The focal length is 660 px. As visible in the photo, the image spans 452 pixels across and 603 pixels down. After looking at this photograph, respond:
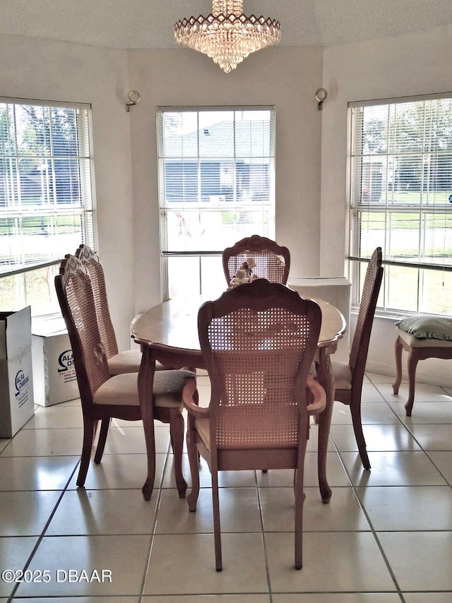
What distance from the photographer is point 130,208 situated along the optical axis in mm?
5176

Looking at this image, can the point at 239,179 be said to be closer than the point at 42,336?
No

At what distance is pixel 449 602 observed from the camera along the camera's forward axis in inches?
92.0

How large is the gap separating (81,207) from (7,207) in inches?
25.0

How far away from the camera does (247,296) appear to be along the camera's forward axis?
2350 millimetres

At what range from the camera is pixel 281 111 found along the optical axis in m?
5.03

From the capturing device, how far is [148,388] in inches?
121

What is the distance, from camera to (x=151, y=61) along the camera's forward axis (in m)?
4.99

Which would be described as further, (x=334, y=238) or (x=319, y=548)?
(x=334, y=238)

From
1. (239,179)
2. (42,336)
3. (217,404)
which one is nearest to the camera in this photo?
(217,404)

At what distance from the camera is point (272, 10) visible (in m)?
4.80

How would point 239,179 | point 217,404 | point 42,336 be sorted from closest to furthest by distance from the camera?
point 217,404, point 42,336, point 239,179

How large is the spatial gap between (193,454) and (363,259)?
2.65 meters

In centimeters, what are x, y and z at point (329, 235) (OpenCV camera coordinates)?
(81, -52, 519)

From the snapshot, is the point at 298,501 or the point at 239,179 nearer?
the point at 298,501

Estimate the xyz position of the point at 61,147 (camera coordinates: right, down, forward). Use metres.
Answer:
(-1.20, -1.12, 4.81)

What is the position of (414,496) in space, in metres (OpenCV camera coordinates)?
(0.89, 0.92, 3.12)

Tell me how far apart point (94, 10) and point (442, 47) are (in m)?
2.42

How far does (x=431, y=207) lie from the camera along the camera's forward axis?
475cm

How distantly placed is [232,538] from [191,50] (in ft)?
11.9

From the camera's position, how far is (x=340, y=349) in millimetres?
4891

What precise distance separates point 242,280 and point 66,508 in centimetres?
141

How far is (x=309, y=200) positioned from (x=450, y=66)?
4.49 ft
